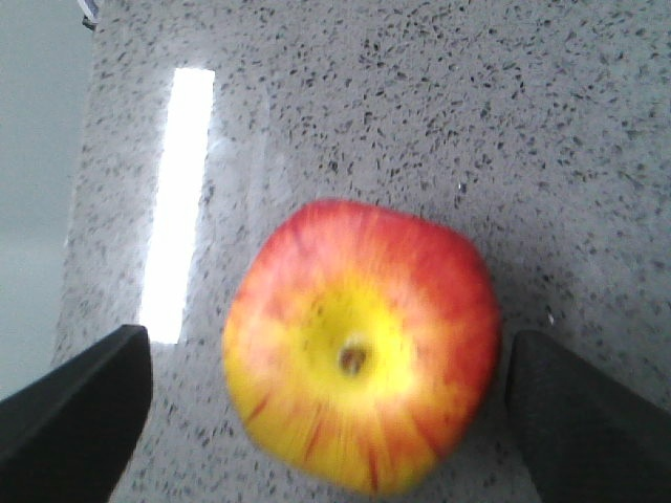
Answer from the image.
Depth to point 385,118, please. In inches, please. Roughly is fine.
Approximately 8 inches
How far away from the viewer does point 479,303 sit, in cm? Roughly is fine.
Approximately 12 centimetres
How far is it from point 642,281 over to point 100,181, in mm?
Approximately 204 millimetres
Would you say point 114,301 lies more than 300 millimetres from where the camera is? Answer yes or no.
No
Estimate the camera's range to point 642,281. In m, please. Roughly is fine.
Approximately 0.18 metres
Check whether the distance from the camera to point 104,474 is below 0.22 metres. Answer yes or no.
Yes
